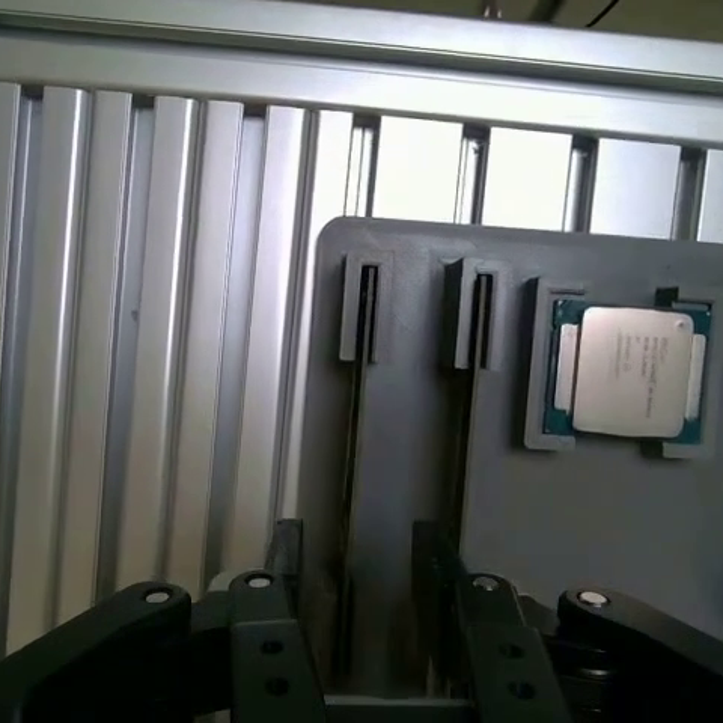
A gripper closing on the processor chip at [631, 392] needs an opening of about 1.5in.
